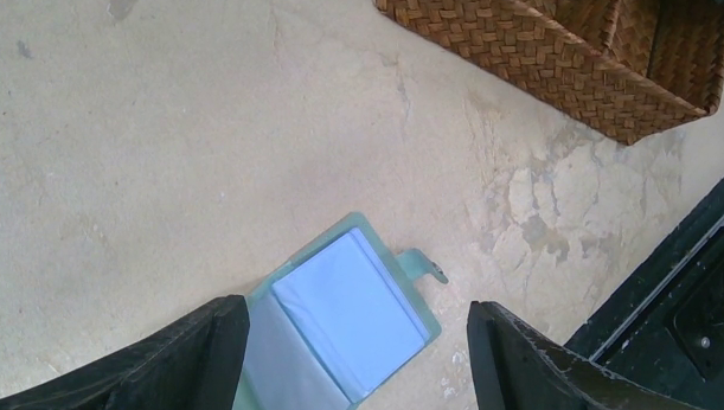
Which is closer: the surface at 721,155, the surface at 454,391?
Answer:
The surface at 454,391.
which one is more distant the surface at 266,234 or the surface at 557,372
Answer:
The surface at 266,234.
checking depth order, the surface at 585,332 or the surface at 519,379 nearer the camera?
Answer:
The surface at 519,379.
